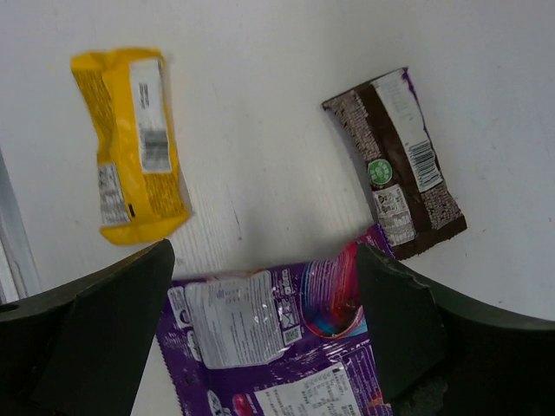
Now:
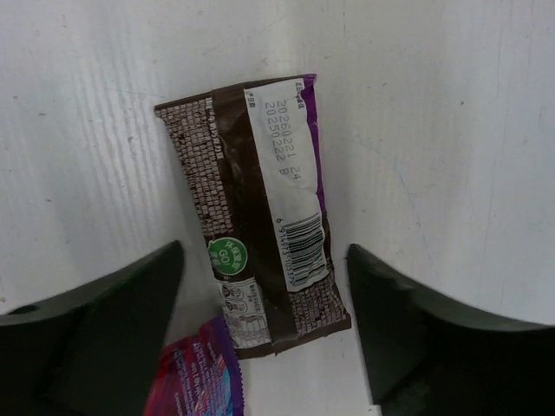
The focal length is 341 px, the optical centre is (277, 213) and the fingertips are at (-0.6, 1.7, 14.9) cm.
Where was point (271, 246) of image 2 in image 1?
[405, 161]
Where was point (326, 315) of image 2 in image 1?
[448, 209]
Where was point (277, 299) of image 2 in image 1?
[414, 196]
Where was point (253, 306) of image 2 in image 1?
[400, 205]
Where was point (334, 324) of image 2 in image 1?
[454, 220]
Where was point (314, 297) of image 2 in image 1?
[437, 195]
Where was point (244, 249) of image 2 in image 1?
[389, 165]
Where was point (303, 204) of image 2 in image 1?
[418, 133]
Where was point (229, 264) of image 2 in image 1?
[382, 176]
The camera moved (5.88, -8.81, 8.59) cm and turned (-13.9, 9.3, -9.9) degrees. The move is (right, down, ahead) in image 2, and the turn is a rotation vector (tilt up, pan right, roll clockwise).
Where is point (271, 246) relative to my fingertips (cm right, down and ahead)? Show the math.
Match in image 1: (405, 161)
Lens distortion: small
Without the rotation = (405, 161) rotated by (13.9, -9.3, 9.9) degrees = (365, 96)
Parallax in y = 96 - 246 = -150 px
Pixels from centre = 96 - 213 = -117 px
Depth = (focal length × move down - pixels from centre × move ahead) / parallax = (341 × (-8.81) - (-117) × 8.59) / (-150) = (-3004.21 - (-1005.03)) / (-150) = -1999.18 / (-150) = 13.3 cm
Right of the camera = (x - centre x) × depth / focal length = (271 - 277) × 13.3 / 341 = -0.2 cm
Down from the camera = (y - centre y) × depth / focal length = (246 - 213) × 13.3 / 341 = 1.3 cm
From the fingertips = (right, down, depth) - fingertips = (-0.2, 1.3, 13.3) - (-0.6, 1.7, 14.9) = (0.4, -0.4, -1.6) cm
Between the fingers? maybe
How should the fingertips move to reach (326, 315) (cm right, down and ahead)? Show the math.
Match in image 1: (448, 209)
Lens distortion: small
Without the rotation = (448, 209) rotated by (13.9, -9.3, 9.9) degrees = (392, 152)
Parallax in y = 152 - 315 = -163 px
Pixels from centre = 152 - 213 = -61 px
Depth = (focal length × move down - pixels from centre × move ahead) / parallax = (341 × (-8.81) - (-61) × 8.59) / (-163) = (-3004.21 - (-523.99)) / (-163) = -2480.22 / (-163) = 15.2 cm
Right of the camera = (x - centre x) × depth / focal length = (326 - 277) × 15.2 / 341 = 2.2 cm
Down from the camera = (y - centre y) × depth / focal length = (315 - 213) × 15.2 / 341 = 4.5 cm
From the fingertips = (right, down, depth) - fingertips = (2.2, 4.5, 15.2) - (-0.6, 1.7, 14.9) = (2.8, 2.8, 0.3) cm
Between the fingers? no
